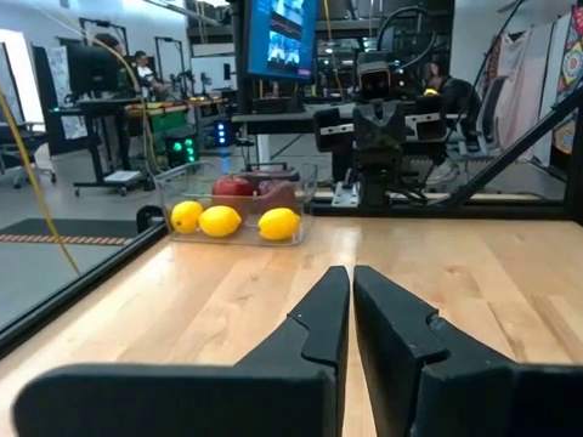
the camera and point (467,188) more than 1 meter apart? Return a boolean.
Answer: false
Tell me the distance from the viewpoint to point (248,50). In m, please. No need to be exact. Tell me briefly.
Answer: In camera coordinates, point (248,50) has a depth of 1.24 meters.
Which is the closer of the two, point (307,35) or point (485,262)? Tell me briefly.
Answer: For point (307,35) versus point (485,262), closer to the camera is point (485,262).
